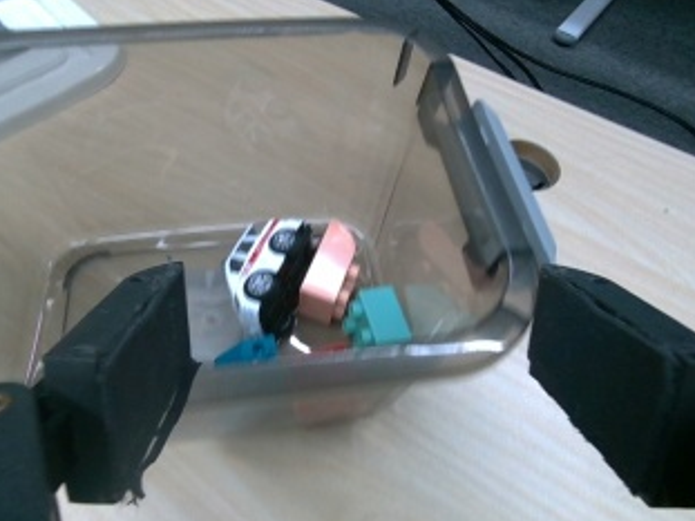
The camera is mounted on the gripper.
Prompt: How far does the camera sit from pixel (43, 92)?
(a) 14 centimeters
(b) 21 centimeters
Response: (b)

Prompt: how far away is pixel (182, 226) from the camera in this shot
(a) 49 centimeters
(b) 30 centimeters
Response: (b)

Prompt: How far away from the viewer does pixel (148, 119) sit?
(a) 43 centimeters
(b) 13 centimeters
(c) 24 centimeters
Response: (c)

Prompt: Pixel (676, 459) vs pixel (329, 365), which is nearer the lens?
(a) pixel (329, 365)
(b) pixel (676, 459)
Response: (b)

Prompt: Give me the depth of pixel (501, 376).
(a) 15 centimeters
(b) 50 centimeters
(c) 93 centimeters
(d) 27 centimeters
Response: (d)

Prompt: camera to pixel (184, 108) distance pls
(a) 11 centimeters
(b) 23 centimeters
Response: (b)

